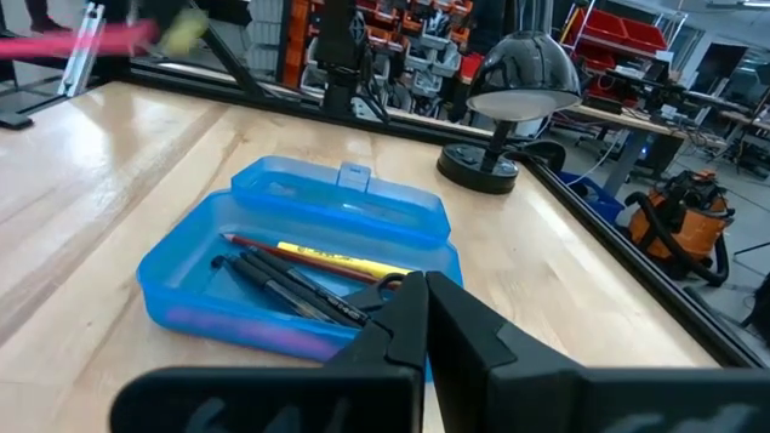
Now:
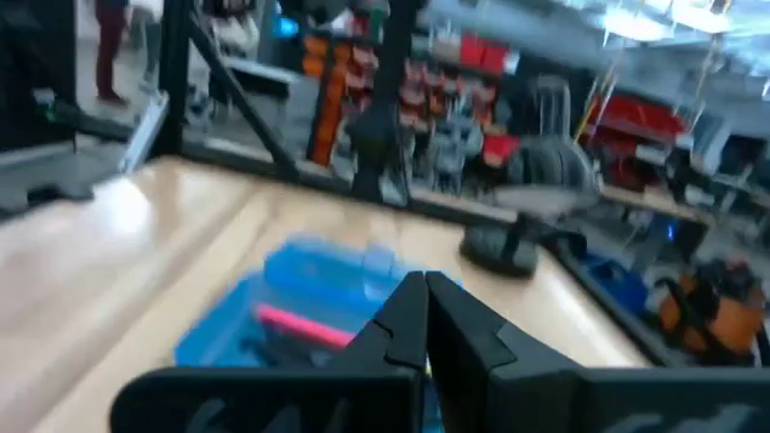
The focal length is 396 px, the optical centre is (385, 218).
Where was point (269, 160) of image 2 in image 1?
[232, 83]
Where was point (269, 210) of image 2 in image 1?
[236, 133]
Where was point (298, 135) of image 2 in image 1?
[265, 60]
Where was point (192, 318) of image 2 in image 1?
[158, 241]
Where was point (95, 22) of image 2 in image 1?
out of view
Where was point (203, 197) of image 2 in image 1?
[160, 121]
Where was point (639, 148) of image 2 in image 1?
[618, 64]
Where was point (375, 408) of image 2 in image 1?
on the gripper
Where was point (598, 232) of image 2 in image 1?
[574, 151]
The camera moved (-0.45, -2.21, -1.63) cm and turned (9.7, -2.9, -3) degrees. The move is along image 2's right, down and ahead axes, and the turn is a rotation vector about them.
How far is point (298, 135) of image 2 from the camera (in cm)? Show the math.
Match in image 1: (265, 60)
Lens distortion: small
Without the rotation = (265, 60) rotated by (-9.7, 2.9, 3) degrees = (298, 130)
Shift in y = 130 - 135 = -5 px, too small to triangulate
Depth by eye ≈ 245.1 cm
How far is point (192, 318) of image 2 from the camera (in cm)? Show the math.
Match in image 1: (158, 241)
Lens distortion: small
Without the rotation = (158, 241) rotated by (-9.7, 2.9, 3) degrees = (177, 296)
Shift in y = 296 - 318 = -22 px
Pixels from centre = 296 - 218 = 78 px
Depth = (focal length · move down - pixels from centre · move ahead) / shift = (396 · (-2.21) - 78 · (-1.63)) / (-22) = (-875.16 - (-127.14)) / (-22) = -748.02 / (-22) = 34.0 cm
